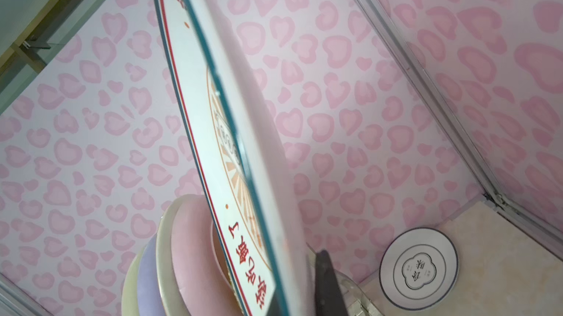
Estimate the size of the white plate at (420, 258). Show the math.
Actual size ≈ 18.4 cm
Opposite edges: (380, 269), (458, 269)
Size in pixels = 458 − 380 = 78 px
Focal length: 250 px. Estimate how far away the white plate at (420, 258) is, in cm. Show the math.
Distance = focal length × actual size ÷ size in pixels = 250 × 18.4 ÷ 78 = 59.0 cm
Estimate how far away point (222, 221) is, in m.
0.195
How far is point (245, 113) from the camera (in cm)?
6.3
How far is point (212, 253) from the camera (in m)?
0.305
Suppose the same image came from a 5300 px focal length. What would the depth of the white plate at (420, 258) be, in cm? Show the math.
Distance = focal length × actual size ÷ size in pixels = 5300 × 18.4 ÷ 78 = 1250.3 cm
